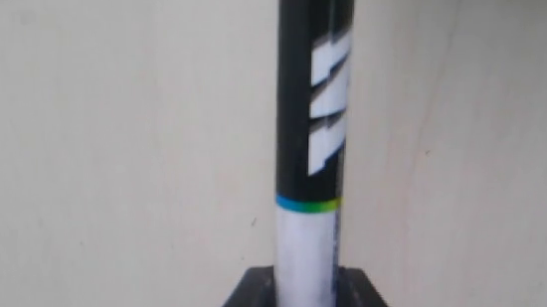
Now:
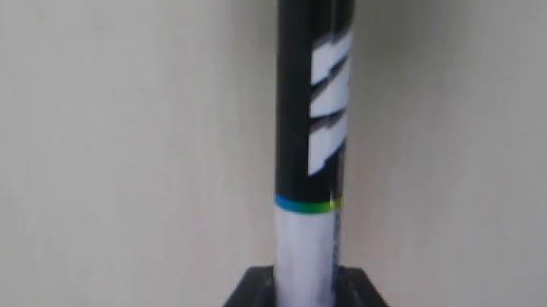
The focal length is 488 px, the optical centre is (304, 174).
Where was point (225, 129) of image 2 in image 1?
[381, 35]
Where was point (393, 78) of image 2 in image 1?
out of view
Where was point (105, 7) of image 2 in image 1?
out of view
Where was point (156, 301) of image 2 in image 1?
hidden
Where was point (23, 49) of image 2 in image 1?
out of view
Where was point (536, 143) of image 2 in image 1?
out of view
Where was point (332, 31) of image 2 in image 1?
moved
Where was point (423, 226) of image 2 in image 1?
out of view
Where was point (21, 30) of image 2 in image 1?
out of view
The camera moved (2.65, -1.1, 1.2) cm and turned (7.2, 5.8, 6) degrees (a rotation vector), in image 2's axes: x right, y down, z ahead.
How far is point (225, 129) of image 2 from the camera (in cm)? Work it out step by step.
In image 1: (381, 35)
Lens distortion: small
With the camera's turn undone = (381, 35) rotated by (-7.2, -5.8, -6) degrees = (318, 96)
Disparity in x = 318 − 225 = 93 px
Pixels from centre = 318 − 304 = 14 px
Depth = (focal length × move right − pixels from centre × move ahead) ÷ disparity = (488 × 2.65 − 14 × 1.2) ÷ 93 = (1293.2 − 16.8) ÷ 93 = 1276.4 ÷ 93 = 13.7 cm
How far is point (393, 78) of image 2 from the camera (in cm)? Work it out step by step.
In image 1: out of view, so can't triangulate
Depth ≈ 13.4 cm
